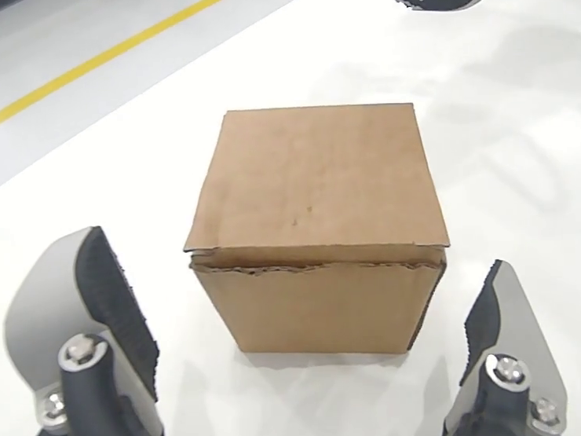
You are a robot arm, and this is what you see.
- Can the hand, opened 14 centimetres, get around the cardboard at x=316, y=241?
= Yes
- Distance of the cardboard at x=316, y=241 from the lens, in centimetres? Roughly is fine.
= 11
